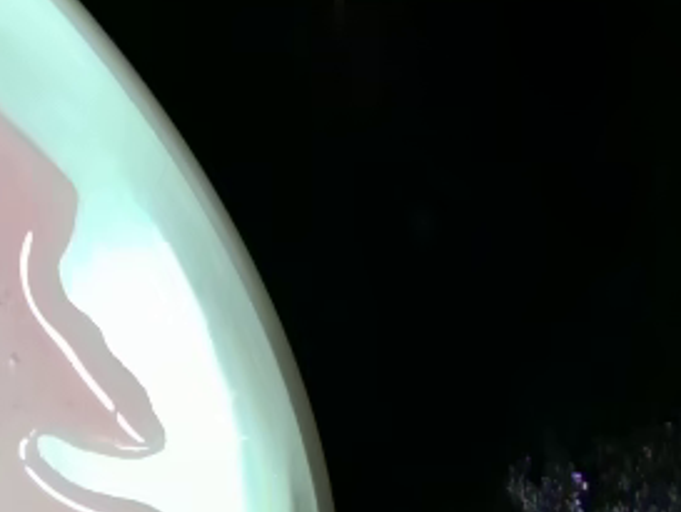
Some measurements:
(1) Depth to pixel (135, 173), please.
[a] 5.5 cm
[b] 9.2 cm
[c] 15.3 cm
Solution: [b] 9.2 cm
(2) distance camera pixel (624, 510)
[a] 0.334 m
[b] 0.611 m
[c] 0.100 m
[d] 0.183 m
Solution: [c] 0.100 m
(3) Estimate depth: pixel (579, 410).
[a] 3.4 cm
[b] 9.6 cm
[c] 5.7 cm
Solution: [b] 9.6 cm
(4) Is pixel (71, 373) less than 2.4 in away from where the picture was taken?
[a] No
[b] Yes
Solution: [a] No
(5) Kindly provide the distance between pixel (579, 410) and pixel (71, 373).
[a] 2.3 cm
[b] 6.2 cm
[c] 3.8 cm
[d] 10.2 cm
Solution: [b] 6.2 cm
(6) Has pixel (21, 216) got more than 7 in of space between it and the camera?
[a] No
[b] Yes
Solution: [a] No
